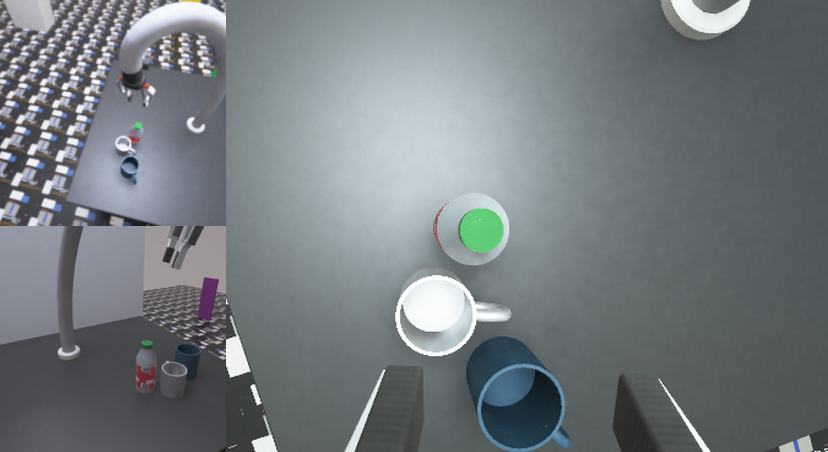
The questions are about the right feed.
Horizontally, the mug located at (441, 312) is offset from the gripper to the left.
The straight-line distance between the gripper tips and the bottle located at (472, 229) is 200 mm.
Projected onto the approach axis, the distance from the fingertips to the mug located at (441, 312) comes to 319 mm.
